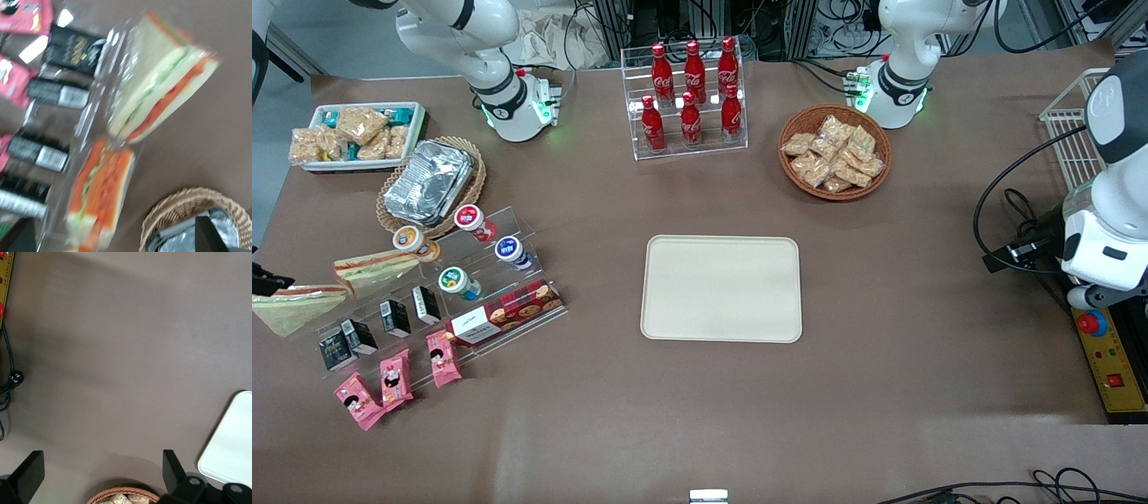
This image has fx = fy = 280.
fingertip-to-sandwich located at (100, 192) distance (cm)	11
